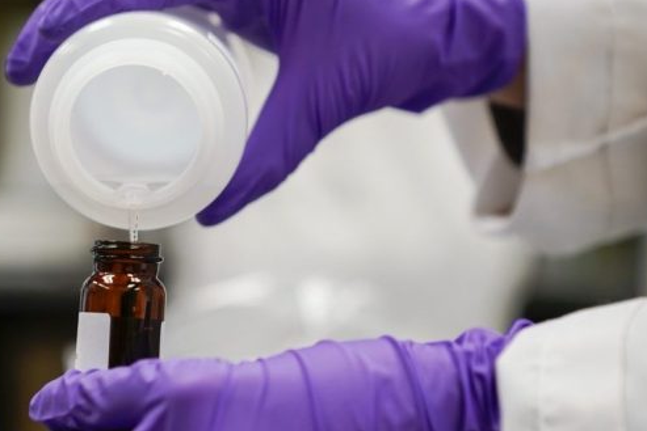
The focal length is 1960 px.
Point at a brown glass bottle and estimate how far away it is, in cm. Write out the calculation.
Pixel: (121, 305)
Edge pixels: (108, 366), (137, 243)
Size in the image = √((137 − 108)² + (366 − 243)²) = 126 px
Actual size ≈ 4.4 cm
Distance = focal length × actual size / size in the image = 1960 × 4.4 / 126 = 68.4 cm
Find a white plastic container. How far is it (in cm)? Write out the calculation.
Pixel: (141, 117)
Edge pixels: (67, 201), (222, 28)
Size in the image = √((222 − 67)² + (201 − 28)²) = 232 px
Actual size ≈ 8.0 cm
Distance = focal length × actual size / size in the image = 1960 × 8.0 / 232 = 67.6 cm
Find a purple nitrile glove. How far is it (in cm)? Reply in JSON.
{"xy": [301, 21], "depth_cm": 76.7}
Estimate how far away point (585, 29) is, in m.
0.845
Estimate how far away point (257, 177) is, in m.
0.737
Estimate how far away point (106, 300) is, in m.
0.677
